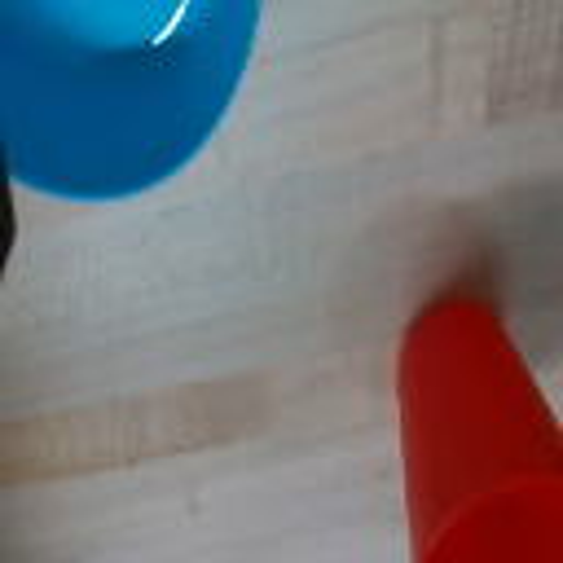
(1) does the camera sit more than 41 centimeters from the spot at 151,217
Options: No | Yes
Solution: No
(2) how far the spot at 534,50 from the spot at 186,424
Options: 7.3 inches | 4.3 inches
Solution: 7.3 inches
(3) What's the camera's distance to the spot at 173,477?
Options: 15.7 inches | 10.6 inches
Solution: 10.6 inches
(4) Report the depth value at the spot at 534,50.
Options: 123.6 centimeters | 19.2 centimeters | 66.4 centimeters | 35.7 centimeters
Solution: 19.2 centimeters
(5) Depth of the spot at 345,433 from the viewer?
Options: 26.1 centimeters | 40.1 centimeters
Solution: 26.1 centimeters
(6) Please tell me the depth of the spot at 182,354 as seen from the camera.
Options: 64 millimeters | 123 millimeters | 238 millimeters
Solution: 238 millimeters
